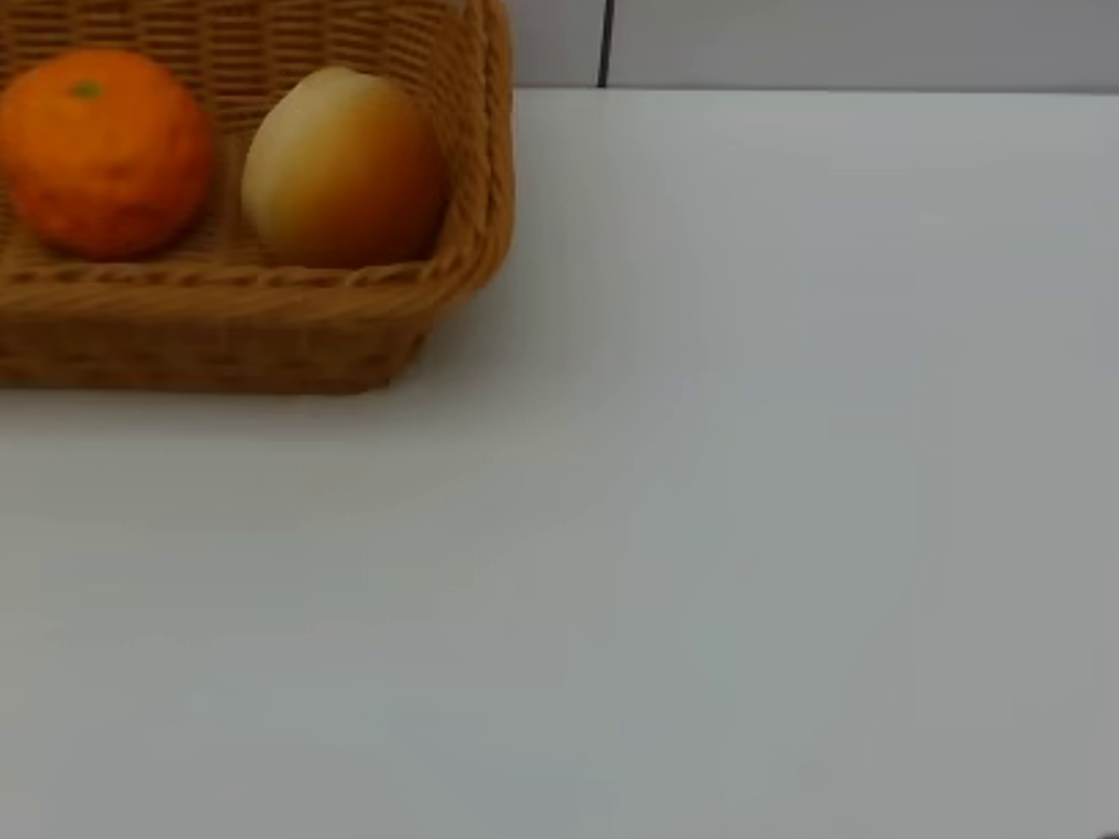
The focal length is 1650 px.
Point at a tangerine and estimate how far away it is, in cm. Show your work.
Pixel: (100, 135)
Edges: (8, 192), (202, 114)
Size in pixels = √((202 - 8)² + (192 - 114)²) = 209 px
Physical size ≈ 7.2 cm
Distance from the camera = focal length · physical size / size in pixels = 1650 · 7.2 / 209 = 56.8 cm
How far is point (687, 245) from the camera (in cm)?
61.6
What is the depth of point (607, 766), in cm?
45.3
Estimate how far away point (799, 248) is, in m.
0.614
